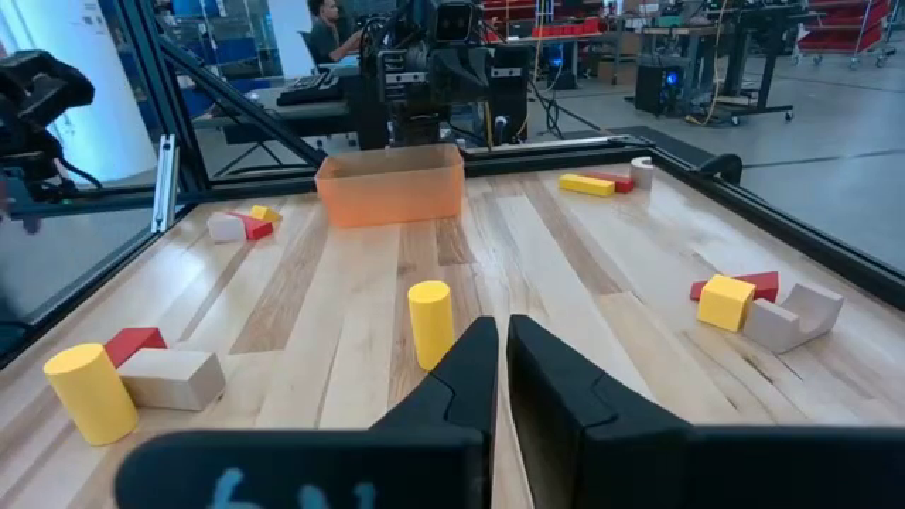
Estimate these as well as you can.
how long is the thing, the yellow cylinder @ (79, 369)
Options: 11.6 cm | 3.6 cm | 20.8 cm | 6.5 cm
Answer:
6.5 cm
